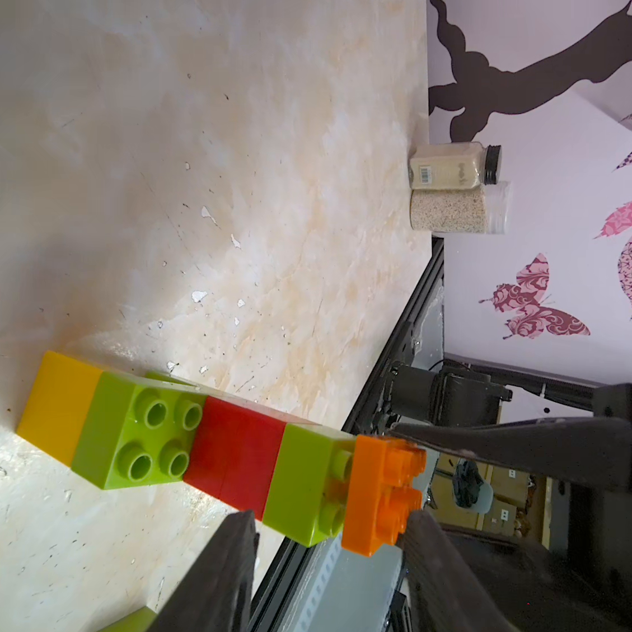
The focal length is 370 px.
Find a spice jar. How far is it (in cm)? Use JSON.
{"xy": [460, 164], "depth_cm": 45.7}
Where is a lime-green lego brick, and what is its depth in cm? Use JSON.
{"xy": [143, 421], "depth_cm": 12.5}
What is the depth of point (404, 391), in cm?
47.8
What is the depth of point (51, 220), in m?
0.142
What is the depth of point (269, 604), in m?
0.327
